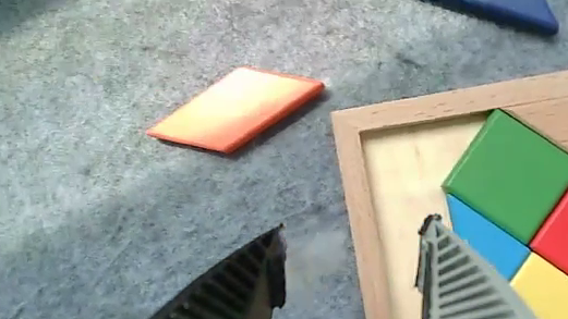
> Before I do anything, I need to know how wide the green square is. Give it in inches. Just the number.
1.4
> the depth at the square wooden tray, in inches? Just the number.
7.3
